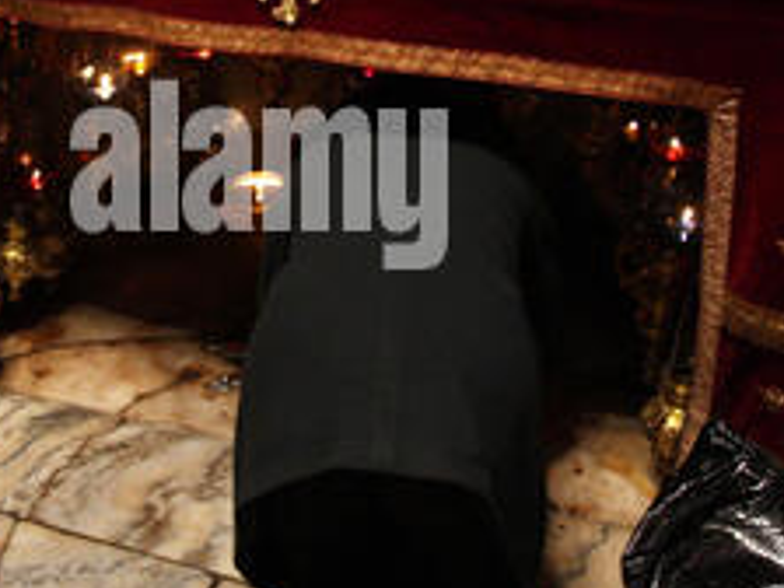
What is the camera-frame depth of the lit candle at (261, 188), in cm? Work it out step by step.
Opposite edges: (236, 188), (288, 188)
True span across the view ≈ 15.9 cm
Span in pixels = 288 − 236 = 52 px
Focal length ≈ 1220 px
Depth = focal length × true span ÷ span in pixels = 1220 × 15.9 ÷ 52 = 373.0 cm
